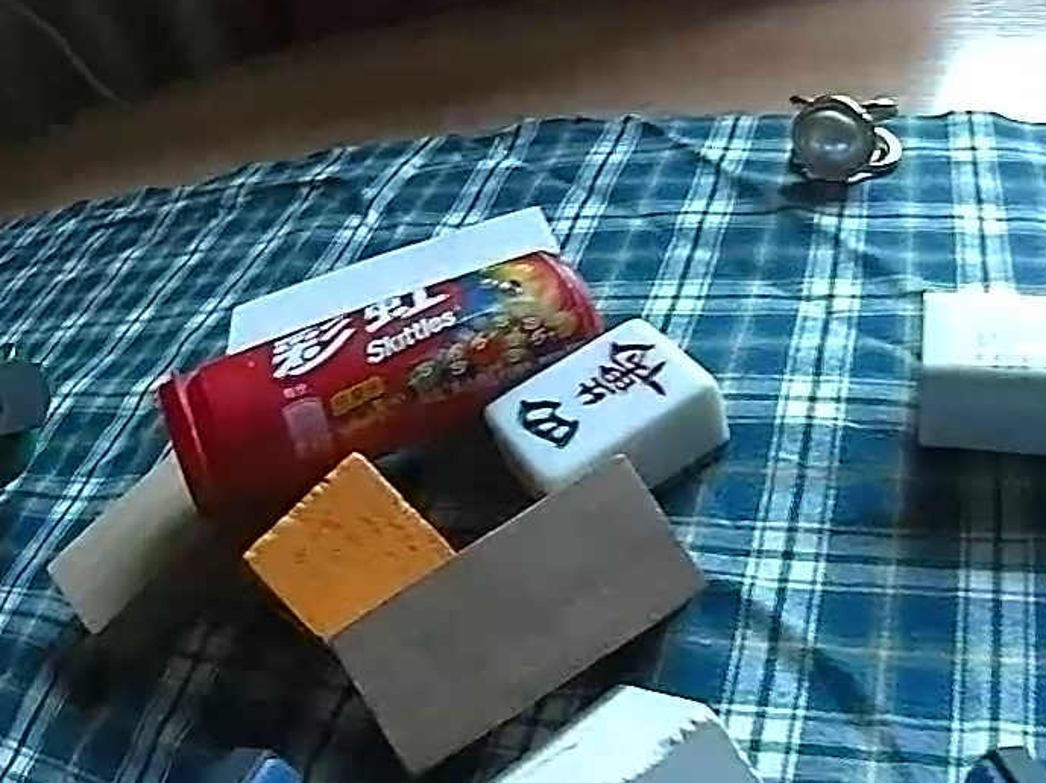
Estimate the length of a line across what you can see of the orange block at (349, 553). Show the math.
Real size ≈ 2.9 cm
Opposite edges: (290, 610), (405, 501)
Size in pixels = √((405 − 290)² + (610 − 501)²) = 158 px
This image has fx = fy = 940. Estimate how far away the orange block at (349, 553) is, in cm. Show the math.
Distance from the camera = focal length × real size ÷ size in pixels = 940 × 2.9 ÷ 158 = 17.3 cm
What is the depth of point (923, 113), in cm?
28.0
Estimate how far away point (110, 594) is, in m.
0.176
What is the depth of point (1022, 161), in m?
0.248
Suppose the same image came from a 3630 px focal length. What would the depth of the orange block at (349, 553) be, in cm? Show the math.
Distance from the camera = focal length × real size ÷ size in pixels = 3630 × 2.9 ÷ 158 = 66.6 cm
